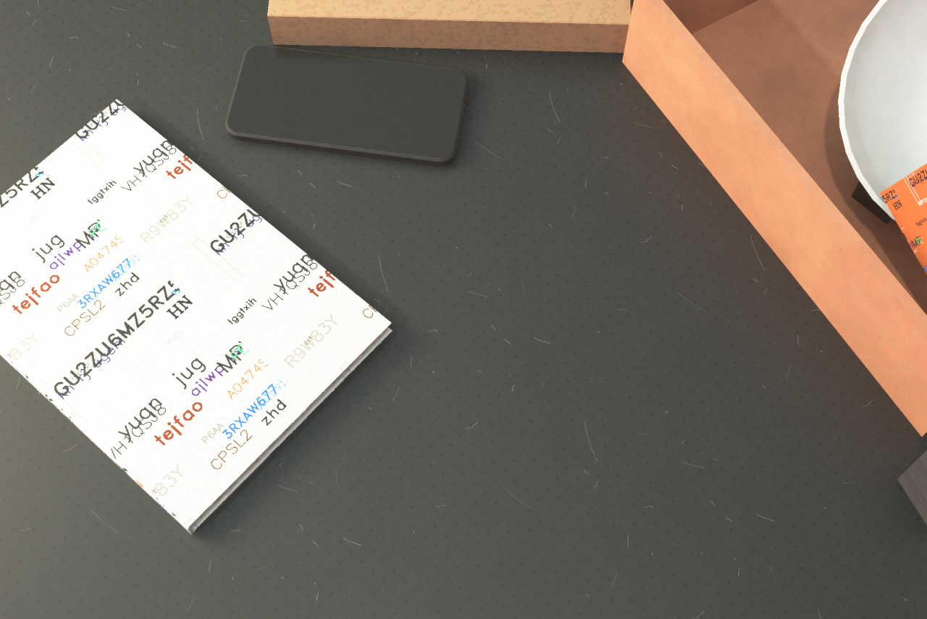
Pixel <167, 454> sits 68 centimetres from the camera.
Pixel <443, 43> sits 80 centimetres from the camera.
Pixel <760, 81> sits 80 centimetres from the camera.
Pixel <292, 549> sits 67 centimetres from the camera.
